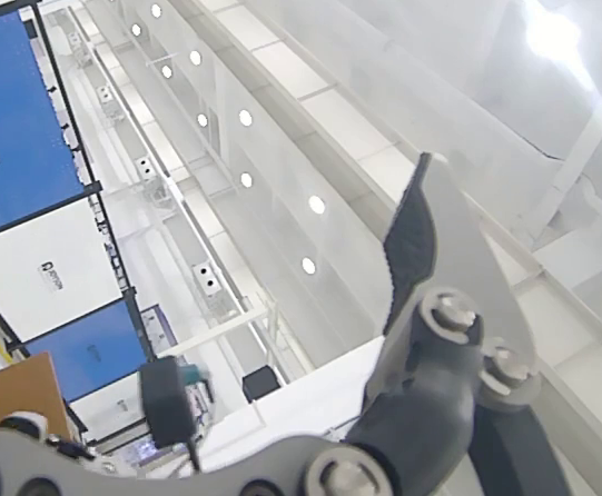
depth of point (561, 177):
5.38 m.
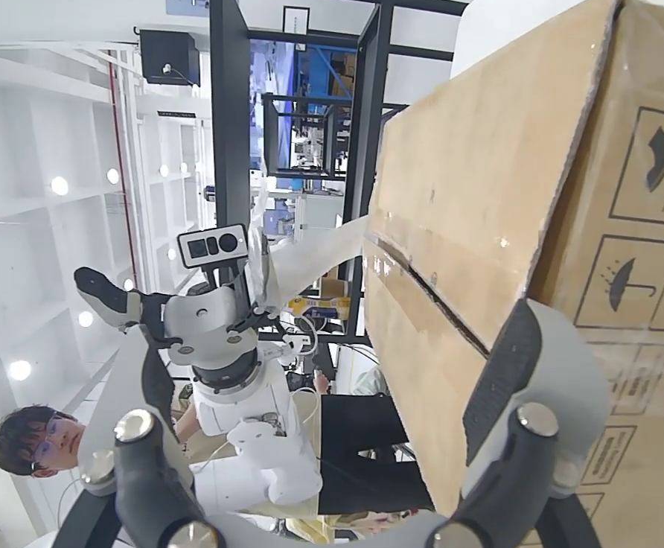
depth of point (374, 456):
0.88 m.
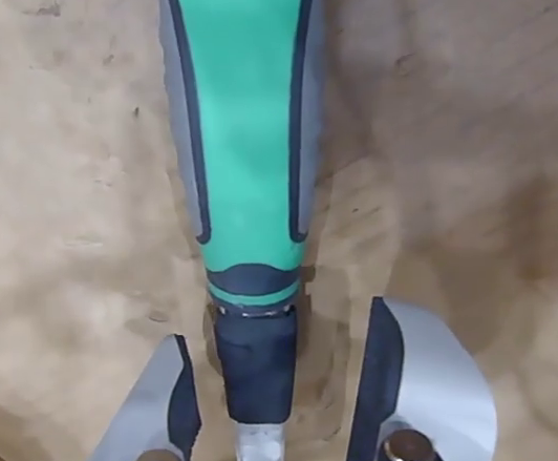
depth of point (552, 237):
0.13 m.
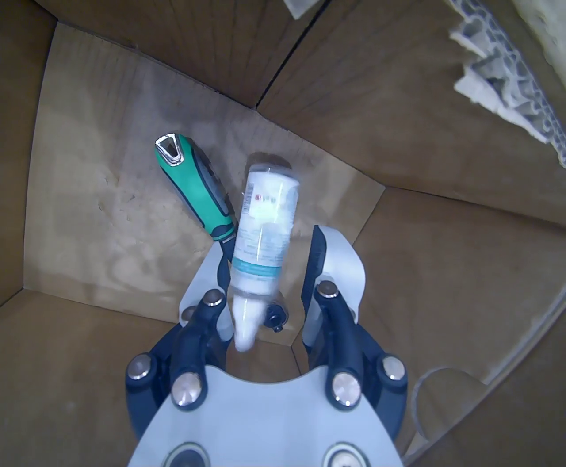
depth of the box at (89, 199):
0.16 m.
